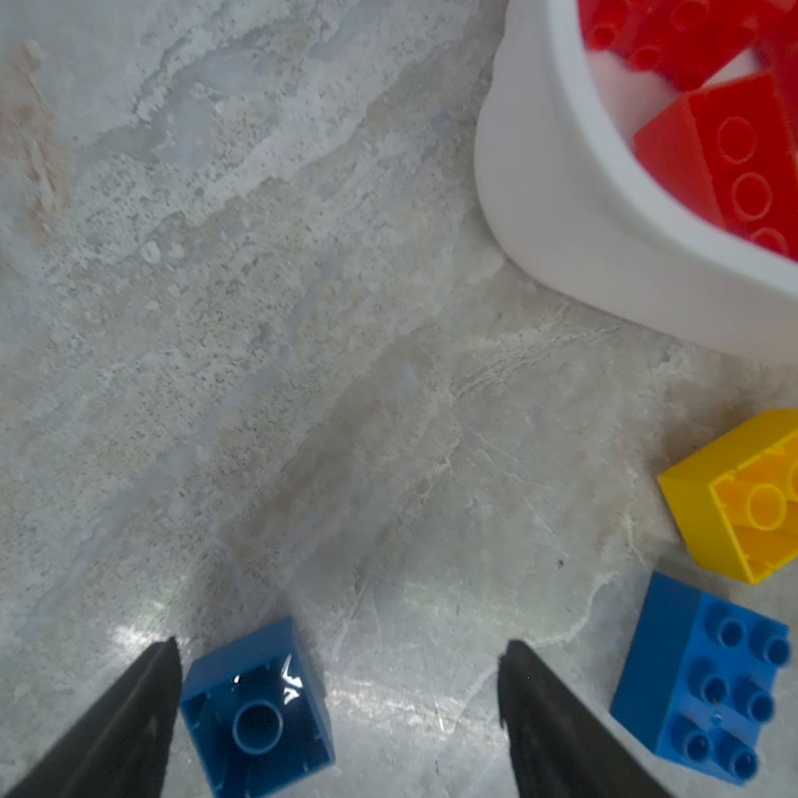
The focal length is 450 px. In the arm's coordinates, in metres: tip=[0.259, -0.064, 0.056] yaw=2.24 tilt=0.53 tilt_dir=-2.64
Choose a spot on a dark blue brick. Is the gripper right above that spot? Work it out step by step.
Dark blue brick: pixel (709, 652)
Where the gripper would land: (320, 589)
Offset right in the image ~ 0.115 m
Offset up in the image ~ -0.016 m
Image right, in the arm's axes = (cos(yaw), sin(yaw)) = (cos(2.24), sin(2.24)) = (-0.620, 0.784)
Image up, in the arm's axes = (-sin(yaw), cos(yaw)) = (-0.784, -0.620)
Move = offset right * image right + offset up * image up = 0.115 * (-0.620, 0.784) + (-0.016) * (-0.784, -0.620) = (-0.059, 0.100) m
Goal = tip + move = (0.259, -0.064) + (-0.059, 0.100) = (0.200, 0.036) m
Distance to move = sqrt((-0.059)**2 + 0.100**2) = 0.116 m
Lined up (within 0.02 m)? 0.116 >= 0.02, so no
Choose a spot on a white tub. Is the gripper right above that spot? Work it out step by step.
White tub: pixel (585, 220)
Where the gripper would land: (320, 589)
Offset right in the image ~ 0.055 m
Offset up in the image ~ 0.089 m
Image right, in the arm's axes = (cos(yaw), sin(yaw)) = (cos(2.24), sin(2.24)) = (-0.620, 0.784)
Image up, in the arm's axes = (-sin(yaw), cos(yaw)) = (-0.784, -0.620)
Move = offset right * image right + offset up * image up = 0.055 * (-0.620, 0.784) + 0.089 * (-0.784, -0.620) = (-0.104, -0.012) m
Goal = tip + move = (0.259, -0.064) + (-0.104, -0.012) = (0.155, -0.076) m
Distance to move = sqrt((-0.104)**2 + (-0.012)**2) = 0.105 m
Lined up (within 0.02 m)? 0.105 >= 0.02, so no
